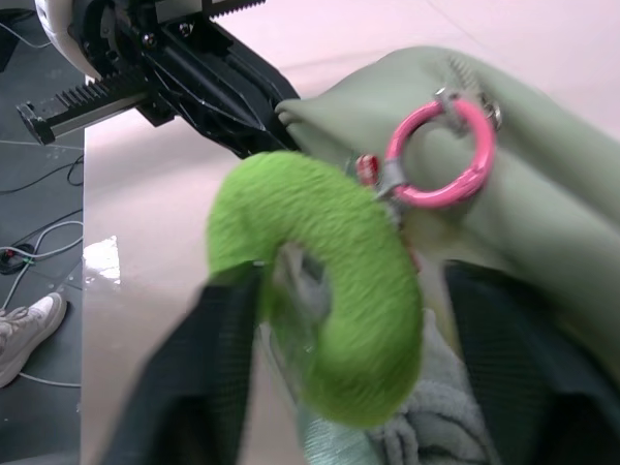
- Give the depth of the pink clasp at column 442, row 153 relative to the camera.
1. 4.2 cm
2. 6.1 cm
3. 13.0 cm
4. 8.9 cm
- 4
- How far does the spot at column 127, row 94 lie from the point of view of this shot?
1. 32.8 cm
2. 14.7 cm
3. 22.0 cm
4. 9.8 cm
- 2
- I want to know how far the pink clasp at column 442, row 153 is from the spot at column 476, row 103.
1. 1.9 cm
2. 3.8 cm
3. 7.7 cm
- 1
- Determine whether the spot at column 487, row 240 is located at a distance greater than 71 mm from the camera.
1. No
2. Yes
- 2
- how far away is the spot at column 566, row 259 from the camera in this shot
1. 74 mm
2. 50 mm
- 1
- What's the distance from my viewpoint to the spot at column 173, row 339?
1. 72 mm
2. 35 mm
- 1
